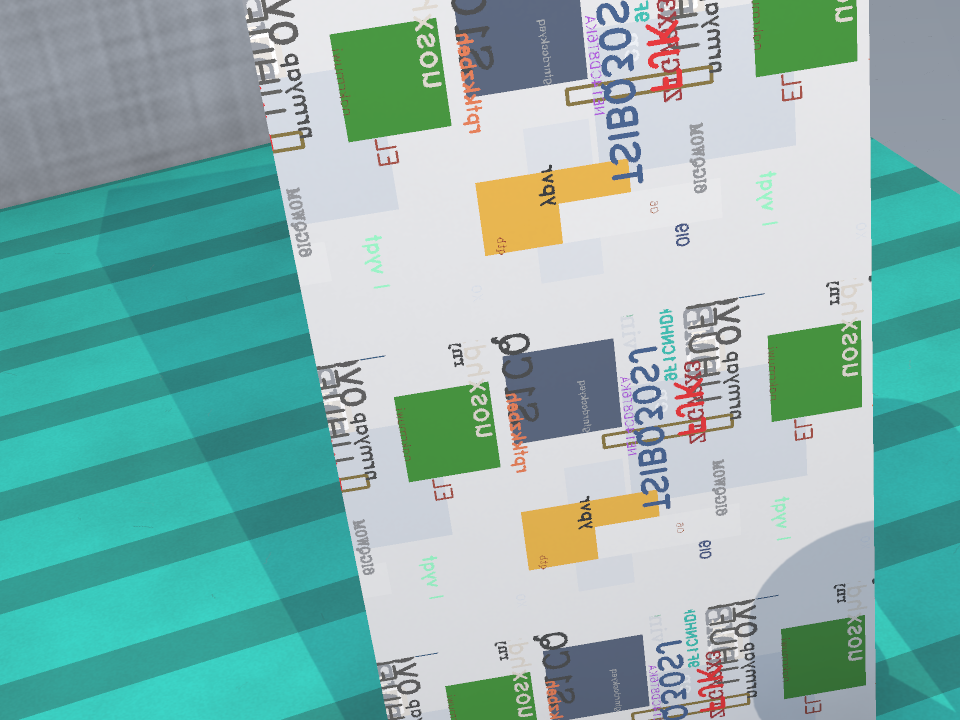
Give the depth of point x=438, y=485 relative to the camera.
[a] 10 centimetres [b] 29 centimetres [c] 6 centimetres [d] 17 centimetres
Answer:
b
Please verify whether the lens is less than 100 centimetres from point x=908, y=59.
[a] Yes [b] No
Answer:
b
Could you check if point x=259, y=695 is closer to the camera than 16 centimetres?
[a] Yes [b] No
Answer:
b
Point x=309, y=257 — depth?
[a] 27 centimetres [b] 46 centimetres [c] 78 centimetres
Answer:
a
What's the depth of point x=284, y=18 in this frame?
[a] 16 centimetres [b] 25 centimetres
Answer:
b
What's the z-distance of point x=723, y=624 from the camera?
[a] 21 centimetres [b] 46 centimetres [c] 31 centimetres
Answer:
c
Estimate the distance from the camera to point x=371, y=702.
[a] 14 centimetres [b] 9 centimetres [c] 23 centimetres [d] 37 centimetres
Answer:
d
